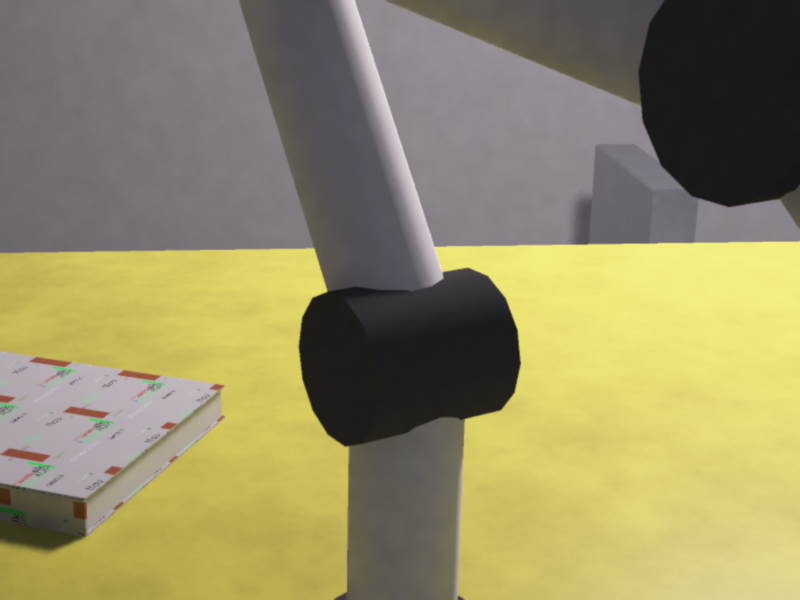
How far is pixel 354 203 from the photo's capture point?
0.510 m

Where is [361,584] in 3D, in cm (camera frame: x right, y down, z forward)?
(-1.5, 11.0, 53.4)

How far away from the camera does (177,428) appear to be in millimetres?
783

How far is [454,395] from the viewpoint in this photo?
1.647 feet

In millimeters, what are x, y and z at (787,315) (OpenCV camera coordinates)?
(295, 12, 1050)

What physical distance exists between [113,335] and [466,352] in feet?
1.725

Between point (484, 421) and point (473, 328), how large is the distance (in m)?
0.347

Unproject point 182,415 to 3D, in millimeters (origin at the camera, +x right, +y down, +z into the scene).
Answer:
(-124, 66, 789)

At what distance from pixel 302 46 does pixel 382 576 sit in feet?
0.670

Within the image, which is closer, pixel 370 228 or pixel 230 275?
pixel 370 228

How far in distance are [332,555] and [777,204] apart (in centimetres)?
259.8

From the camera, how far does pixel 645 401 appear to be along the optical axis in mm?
880

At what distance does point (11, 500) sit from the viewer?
0.702 meters

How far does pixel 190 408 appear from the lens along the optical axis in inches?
31.45

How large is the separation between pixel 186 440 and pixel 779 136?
536 mm

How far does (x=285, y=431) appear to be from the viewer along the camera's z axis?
82.3 centimetres

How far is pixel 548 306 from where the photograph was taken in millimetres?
1058

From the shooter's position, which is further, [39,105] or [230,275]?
[39,105]

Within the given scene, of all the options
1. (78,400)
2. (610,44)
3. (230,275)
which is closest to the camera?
(610,44)

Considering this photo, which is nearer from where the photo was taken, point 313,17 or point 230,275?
point 313,17

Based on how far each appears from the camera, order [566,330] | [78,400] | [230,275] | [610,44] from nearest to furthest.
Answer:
[610,44] → [78,400] → [566,330] → [230,275]

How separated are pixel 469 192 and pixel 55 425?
8.013 ft

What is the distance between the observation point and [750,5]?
1.048ft
